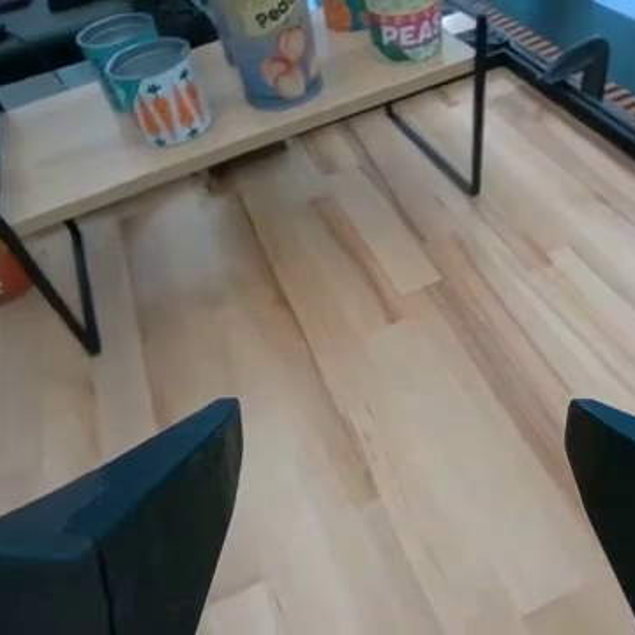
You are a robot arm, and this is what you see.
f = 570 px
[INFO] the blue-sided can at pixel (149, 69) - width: 6cm
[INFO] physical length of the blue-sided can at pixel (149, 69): 8cm
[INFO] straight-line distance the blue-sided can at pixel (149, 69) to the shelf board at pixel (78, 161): 9cm
